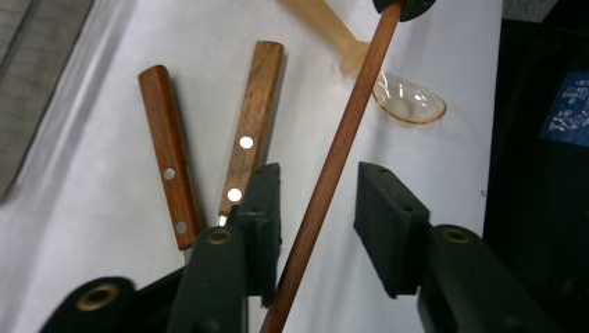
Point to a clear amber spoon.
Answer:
(409, 99)

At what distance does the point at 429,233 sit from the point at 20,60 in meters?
0.19

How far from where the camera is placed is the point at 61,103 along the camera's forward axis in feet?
0.55

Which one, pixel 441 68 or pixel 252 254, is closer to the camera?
pixel 252 254

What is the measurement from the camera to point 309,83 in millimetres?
169

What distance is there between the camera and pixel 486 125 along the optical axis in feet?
0.53

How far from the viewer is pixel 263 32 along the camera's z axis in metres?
0.18

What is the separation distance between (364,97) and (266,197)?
1.98 inches

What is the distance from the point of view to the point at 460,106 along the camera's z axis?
165 mm

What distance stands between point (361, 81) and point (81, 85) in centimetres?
16.1

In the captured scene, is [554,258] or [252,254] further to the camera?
[554,258]

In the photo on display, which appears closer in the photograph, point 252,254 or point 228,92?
point 252,254

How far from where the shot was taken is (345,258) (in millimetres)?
147

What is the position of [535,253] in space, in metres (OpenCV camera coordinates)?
(0.134, 0.048, 0.166)

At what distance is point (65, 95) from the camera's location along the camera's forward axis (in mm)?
169

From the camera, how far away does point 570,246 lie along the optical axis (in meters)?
0.16

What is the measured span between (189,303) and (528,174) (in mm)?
207

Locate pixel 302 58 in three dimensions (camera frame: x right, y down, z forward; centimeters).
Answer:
(0.4, -6.2, 17.3)
